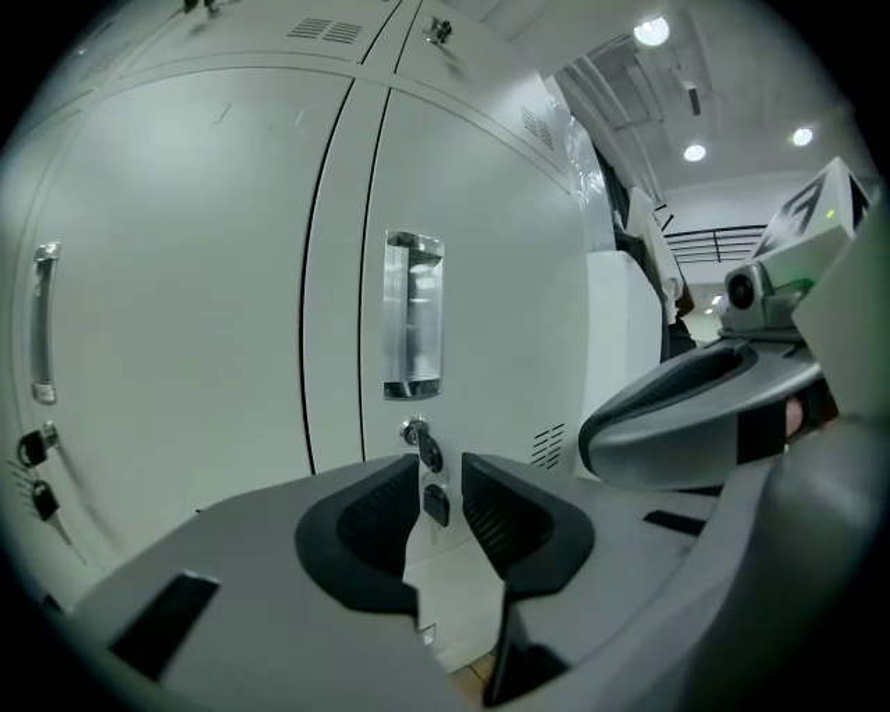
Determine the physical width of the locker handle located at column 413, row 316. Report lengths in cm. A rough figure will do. 4
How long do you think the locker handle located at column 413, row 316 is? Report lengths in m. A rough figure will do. 0.11
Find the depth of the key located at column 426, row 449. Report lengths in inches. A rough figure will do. 5
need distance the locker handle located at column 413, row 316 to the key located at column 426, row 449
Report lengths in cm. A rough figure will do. 9
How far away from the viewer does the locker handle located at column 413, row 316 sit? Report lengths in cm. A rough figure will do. 13
